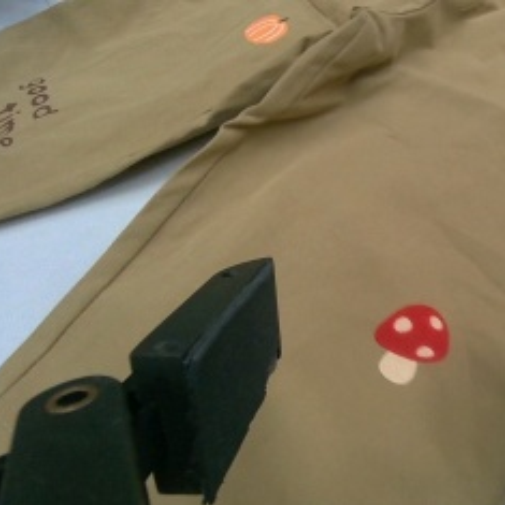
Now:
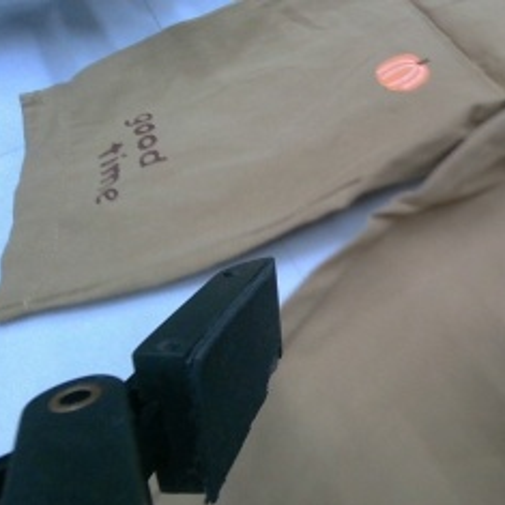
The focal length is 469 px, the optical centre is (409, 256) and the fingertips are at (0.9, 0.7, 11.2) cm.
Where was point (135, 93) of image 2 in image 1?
[27, 63]
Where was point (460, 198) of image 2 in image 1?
[306, 116]
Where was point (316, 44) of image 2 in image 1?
[195, 13]
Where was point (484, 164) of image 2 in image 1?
[314, 81]
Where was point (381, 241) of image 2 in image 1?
[237, 149]
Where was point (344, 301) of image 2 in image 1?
[208, 197]
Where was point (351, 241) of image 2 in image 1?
[208, 147]
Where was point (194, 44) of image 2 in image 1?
[83, 18]
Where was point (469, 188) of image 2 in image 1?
[307, 103]
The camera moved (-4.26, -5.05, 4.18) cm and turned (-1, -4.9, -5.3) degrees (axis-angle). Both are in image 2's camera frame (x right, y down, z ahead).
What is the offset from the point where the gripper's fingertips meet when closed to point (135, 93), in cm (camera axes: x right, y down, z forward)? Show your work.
Match in image 1: (27, 63)
Lens distortion: small
Corrected for the turn = (27, 63) rotated by (1, 4.9, 5.3) degrees = (105, 34)
Disparity in y = 34 - 93 = -59 px
Pixels from centre = 34 - 256 = -222 px
Depth = (focal length × move down - pixels from centre × move ahead) / disparity = (469 × (-5.05) - (-222) × 4.18) / (-59) = (-2368.45 - (-927.96)) / (-59) = -1440.49 / (-59) = 24.4 cm
Right of the camera ≈ -14.4 cm
Down from the camera ≈ -8.6 cm
From the fingertips = (right, down, depth) - fingertips = (-14.4, -8.6, 24.4) - (0.9, 0.7, 11.2) = (-15.3, -9.3, 13.2) cm
Between the fingers? no
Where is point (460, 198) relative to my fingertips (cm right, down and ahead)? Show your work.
Match in image 1: (306, 116)
Lens distortion: small
Corrected for the turn = (306, 116) rotated by (1, 4.9, 5.3) degrees = (360, 102)
Disparity in x = 360 - 460 = -100 px
Pixels from centre = 360 - 409 = -49 px
Depth = (focal length × move right - pixels from centre × move ahead) / disparity = (469 × (-4.26) - (-49) × 4.18) / (-100) = (-1997.94 - (-204.82)) / (-100) = -1793.12 / (-100) = 17.9 cm
Right of the camera = (x - centre x) × depth / focal length = (460 - 409) × 17.9 / 469 = 1.9 cm
Down from the camera = (y - centre y) × depth / focal length = (198 - 256) × 17.9 / 469 = -2.2 cm
From the fingertips = (right, down, depth) - fingertips = (1.9, -2.2, 17.9) - (0.9, 0.7, 11.2) = (1.0, -2.9, 6.7) cm
Between the fingers? no
